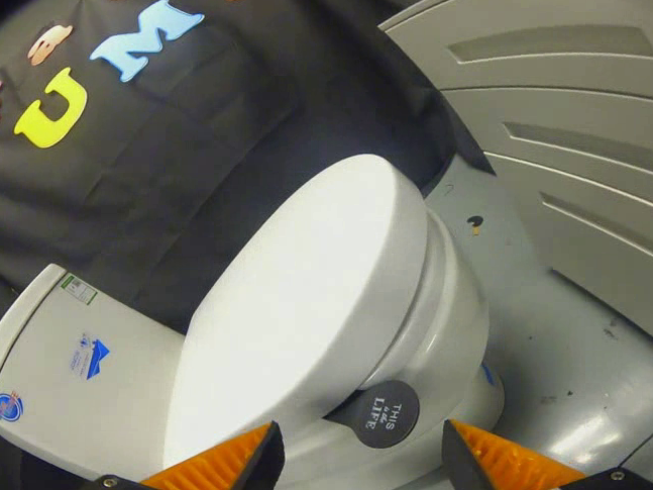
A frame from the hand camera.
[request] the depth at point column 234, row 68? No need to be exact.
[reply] Roughly 92 centimetres from the viewpoint.
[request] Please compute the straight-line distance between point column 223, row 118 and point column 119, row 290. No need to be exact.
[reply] Somewhere around 80 centimetres.
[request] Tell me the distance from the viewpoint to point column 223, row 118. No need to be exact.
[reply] It's about 99 centimetres away.
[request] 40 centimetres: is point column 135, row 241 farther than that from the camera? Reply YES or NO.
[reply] YES.
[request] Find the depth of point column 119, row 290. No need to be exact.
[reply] Approximately 106 centimetres.
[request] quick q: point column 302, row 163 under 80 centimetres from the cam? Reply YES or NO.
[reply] NO.
